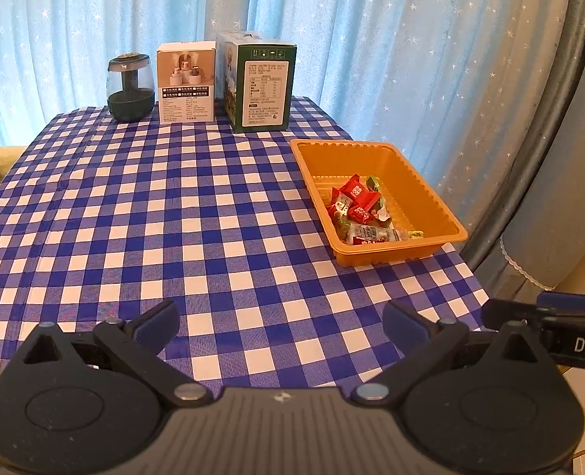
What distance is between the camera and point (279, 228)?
461 millimetres

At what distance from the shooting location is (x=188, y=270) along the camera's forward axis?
381 millimetres

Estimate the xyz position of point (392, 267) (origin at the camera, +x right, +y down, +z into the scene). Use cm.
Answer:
(14.3, 4.4, 42.9)

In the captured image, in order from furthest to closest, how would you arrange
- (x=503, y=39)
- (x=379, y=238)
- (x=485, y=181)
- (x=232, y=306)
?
1. (x=485, y=181)
2. (x=503, y=39)
3. (x=379, y=238)
4. (x=232, y=306)

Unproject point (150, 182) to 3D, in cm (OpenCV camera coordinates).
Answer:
(-24.7, -9.5, 49.7)

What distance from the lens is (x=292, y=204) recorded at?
50.3cm

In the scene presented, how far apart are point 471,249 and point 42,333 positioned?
160.5cm

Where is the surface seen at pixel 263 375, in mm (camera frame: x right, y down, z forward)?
(-29, 142, 297)

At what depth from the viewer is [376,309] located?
37.5 cm

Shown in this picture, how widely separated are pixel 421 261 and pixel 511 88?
0.973m

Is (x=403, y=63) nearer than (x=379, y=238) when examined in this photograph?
No

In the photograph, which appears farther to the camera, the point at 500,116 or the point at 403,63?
the point at 500,116

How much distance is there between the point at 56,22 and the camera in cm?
63.1

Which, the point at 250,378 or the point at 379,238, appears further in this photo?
the point at 379,238

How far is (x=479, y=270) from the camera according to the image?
128.0cm

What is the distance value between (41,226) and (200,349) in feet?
1.123

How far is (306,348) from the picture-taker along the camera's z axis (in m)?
0.326

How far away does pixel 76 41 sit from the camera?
0.711m

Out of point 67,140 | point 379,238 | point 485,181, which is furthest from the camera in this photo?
point 485,181

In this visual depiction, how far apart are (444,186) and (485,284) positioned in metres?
0.486

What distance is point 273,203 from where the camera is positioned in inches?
19.64

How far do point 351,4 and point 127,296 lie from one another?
3.208 feet

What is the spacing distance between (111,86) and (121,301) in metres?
0.582
